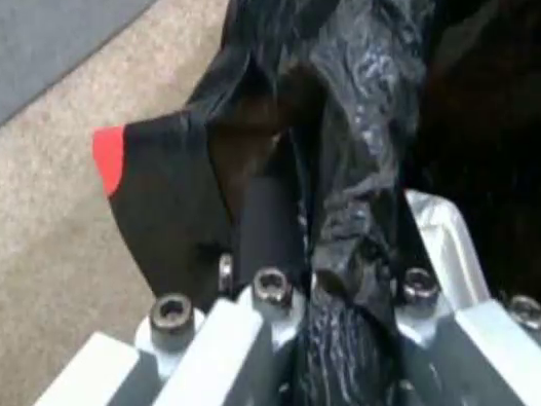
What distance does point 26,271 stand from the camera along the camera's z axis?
1.414 ft

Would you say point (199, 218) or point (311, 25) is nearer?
point (311, 25)

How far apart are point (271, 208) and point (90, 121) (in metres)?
0.44

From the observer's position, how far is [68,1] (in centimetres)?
48.2

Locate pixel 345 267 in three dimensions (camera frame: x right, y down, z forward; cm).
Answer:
(1.4, 0.9, 9.5)

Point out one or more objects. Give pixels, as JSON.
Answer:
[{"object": "bag", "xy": [349, 65]}]

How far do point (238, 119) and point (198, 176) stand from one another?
2.0 centimetres

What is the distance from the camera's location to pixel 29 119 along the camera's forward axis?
19.62 inches

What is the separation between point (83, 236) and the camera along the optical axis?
1.491ft

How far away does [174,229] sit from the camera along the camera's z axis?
169mm

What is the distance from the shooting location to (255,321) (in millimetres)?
87

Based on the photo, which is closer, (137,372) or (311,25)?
(137,372)

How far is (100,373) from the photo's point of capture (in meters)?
0.08

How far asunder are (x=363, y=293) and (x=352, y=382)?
12 millimetres

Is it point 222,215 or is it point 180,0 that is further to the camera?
point 180,0

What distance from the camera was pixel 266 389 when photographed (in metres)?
0.09

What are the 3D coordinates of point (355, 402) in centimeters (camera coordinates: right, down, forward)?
(1.5, 2.6, 8.9)

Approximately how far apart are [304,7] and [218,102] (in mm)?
36
